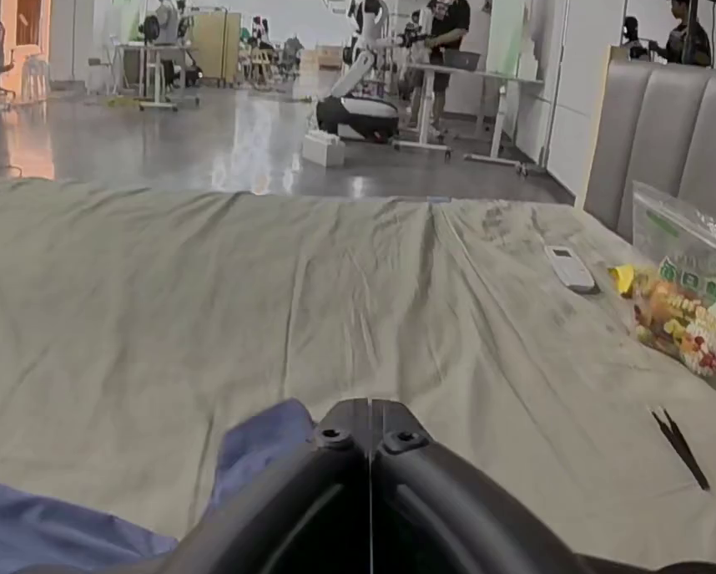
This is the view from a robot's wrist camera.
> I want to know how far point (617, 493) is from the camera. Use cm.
Approximately 32.7 cm.
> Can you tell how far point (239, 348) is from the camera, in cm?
Approximately 47.6 cm.
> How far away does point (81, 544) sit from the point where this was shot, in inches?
Approximately 10.1 in.
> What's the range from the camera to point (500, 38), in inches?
Approximately 141.0 in.
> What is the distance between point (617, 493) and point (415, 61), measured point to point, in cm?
Approximately 387.3 cm.
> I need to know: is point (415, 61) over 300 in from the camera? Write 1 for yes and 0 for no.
0
